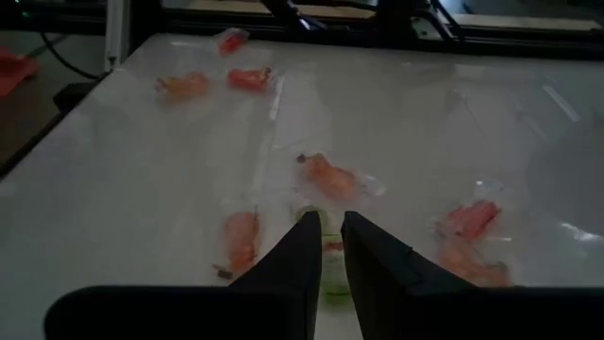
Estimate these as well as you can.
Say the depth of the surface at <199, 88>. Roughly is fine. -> The camera is 14 inches from the surface at <199, 88>.
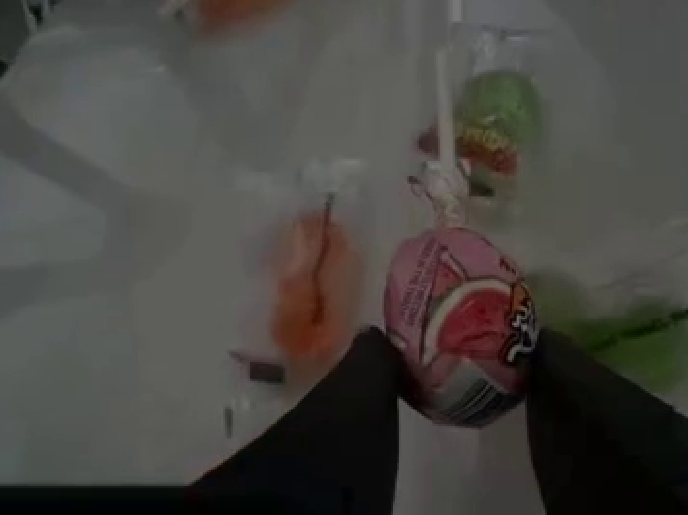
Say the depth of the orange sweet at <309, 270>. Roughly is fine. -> The camera is 6 inches from the orange sweet at <309, 270>.
